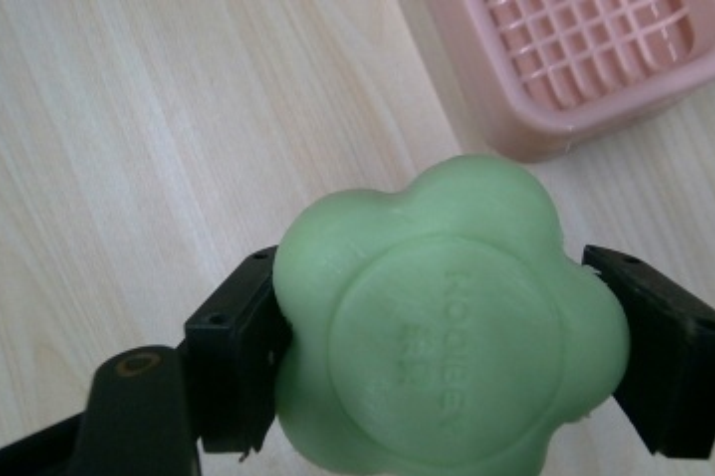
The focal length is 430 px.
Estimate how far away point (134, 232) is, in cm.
16.7
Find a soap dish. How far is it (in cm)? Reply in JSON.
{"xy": [570, 64], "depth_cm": 15.3}
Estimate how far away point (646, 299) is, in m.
0.074
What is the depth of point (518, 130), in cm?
14.2
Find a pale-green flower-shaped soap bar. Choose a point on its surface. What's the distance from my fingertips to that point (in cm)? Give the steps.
Where the fingertips would meet: at (429, 264), depth ≈ 11.2 cm
Pale-green flower-shaped soap bar: at (459, 351), depth ≈ 6.4 cm
Ahead = object depth - fingertip depth = 6.4 - 11.2 = -4.8 cm
Right of the fingertips ≈ 0.0 cm
Down from the fingertips ≈ 1.0 cm
Straight-line distance = √(ahead² + right² + down²) = √((-4.8)² + 0.0² + 1.0²) = 4.9 cm
